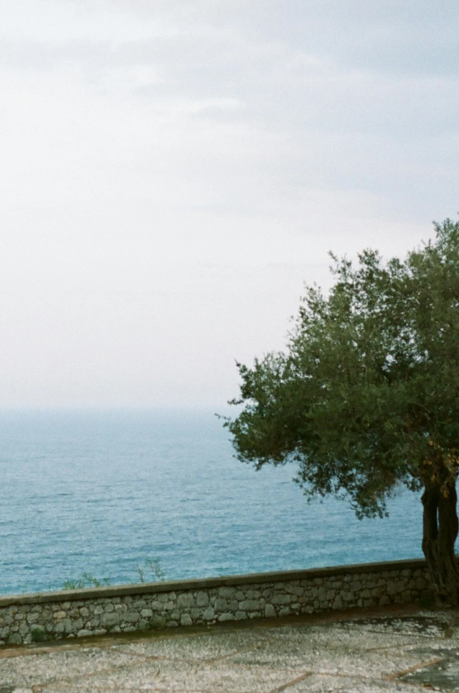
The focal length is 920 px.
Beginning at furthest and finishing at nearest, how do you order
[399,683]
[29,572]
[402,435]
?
[29,572] > [402,435] > [399,683]

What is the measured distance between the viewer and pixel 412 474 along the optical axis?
18.9m

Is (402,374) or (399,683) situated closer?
(399,683)

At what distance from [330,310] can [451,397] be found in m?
3.41

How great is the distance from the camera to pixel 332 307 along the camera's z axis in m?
20.2

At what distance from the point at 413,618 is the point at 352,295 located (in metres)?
7.04

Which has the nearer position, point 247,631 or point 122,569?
point 247,631

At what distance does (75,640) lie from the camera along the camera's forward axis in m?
17.9

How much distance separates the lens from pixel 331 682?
46.4 ft

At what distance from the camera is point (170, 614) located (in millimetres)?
18711

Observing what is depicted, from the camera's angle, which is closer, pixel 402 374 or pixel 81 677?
pixel 81 677

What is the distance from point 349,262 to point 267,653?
29.2ft

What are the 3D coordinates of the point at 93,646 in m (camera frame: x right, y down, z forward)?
(-2.57, 5.67, 17.31)

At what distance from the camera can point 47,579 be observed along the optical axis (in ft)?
199

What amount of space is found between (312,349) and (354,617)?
5.74 metres

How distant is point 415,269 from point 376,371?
2508mm

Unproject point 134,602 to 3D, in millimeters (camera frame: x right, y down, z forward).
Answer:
(-1909, 5167, 18493)

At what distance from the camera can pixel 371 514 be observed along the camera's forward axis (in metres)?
19.5

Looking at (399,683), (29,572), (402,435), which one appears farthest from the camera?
(29,572)

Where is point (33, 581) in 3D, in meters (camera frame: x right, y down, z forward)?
(-12.84, 15.44, 60.09)

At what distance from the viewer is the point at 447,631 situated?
17.8 m

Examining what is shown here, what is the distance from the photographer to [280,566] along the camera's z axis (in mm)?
64329

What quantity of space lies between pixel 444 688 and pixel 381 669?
4.87ft
